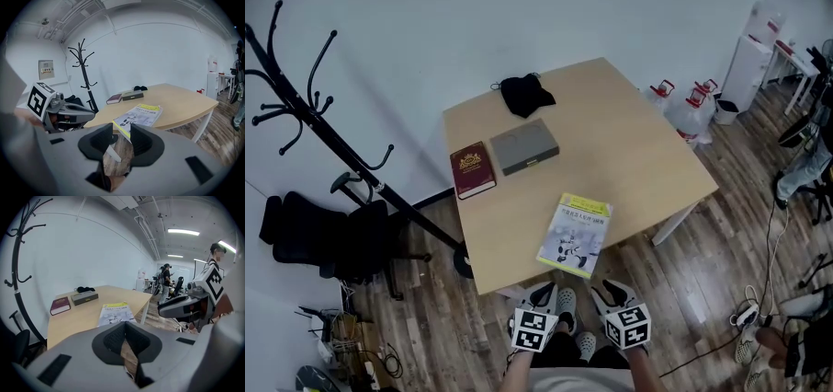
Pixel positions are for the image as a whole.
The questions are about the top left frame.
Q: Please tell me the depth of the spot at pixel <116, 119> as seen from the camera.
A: ~32.7 cm
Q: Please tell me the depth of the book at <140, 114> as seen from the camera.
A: ~31.1 cm
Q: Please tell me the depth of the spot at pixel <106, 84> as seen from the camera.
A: ~127.8 cm
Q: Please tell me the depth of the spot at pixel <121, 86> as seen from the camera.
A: ~122.3 cm
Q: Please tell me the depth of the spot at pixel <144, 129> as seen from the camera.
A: ~8.0 cm
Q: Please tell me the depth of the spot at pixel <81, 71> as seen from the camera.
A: ~130.0 cm
